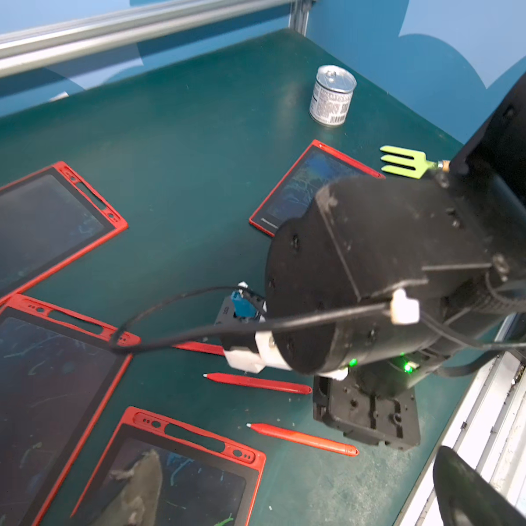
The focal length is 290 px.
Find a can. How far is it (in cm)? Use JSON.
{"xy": [335, 84], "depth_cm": 51.1}
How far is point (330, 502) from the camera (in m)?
0.278
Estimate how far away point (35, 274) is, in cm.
32.5
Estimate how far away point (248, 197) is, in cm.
43.2
